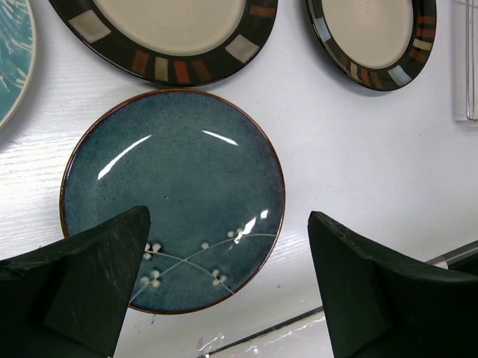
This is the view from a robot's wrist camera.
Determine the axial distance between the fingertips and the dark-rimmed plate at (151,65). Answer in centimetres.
17.0 centimetres
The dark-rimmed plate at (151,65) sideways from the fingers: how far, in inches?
3.0 inches left
